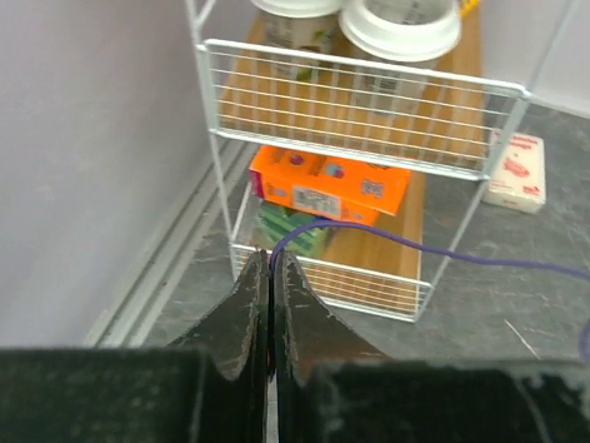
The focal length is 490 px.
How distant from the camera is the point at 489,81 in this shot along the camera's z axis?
26.9 centimetres

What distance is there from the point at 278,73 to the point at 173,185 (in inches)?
12.50

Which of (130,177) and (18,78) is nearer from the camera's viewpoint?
(18,78)

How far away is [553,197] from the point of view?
2.067 ft

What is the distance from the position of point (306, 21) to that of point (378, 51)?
5.7 cm

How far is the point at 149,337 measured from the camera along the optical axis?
518 millimetres

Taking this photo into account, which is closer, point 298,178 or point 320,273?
point 298,178

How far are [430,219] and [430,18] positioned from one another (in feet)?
1.119

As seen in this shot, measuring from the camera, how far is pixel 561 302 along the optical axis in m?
0.548

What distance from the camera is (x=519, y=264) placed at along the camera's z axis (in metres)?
0.570

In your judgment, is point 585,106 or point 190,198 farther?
point 585,106

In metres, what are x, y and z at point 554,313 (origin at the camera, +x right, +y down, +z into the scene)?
(0.281, 0.099, 0.541)

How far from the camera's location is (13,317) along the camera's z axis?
41.4 centimetres

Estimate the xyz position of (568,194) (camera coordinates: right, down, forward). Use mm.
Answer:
(350, -35, 634)

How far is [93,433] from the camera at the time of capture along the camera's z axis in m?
0.031

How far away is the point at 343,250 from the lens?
56.0 cm

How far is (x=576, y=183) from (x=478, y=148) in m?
0.401
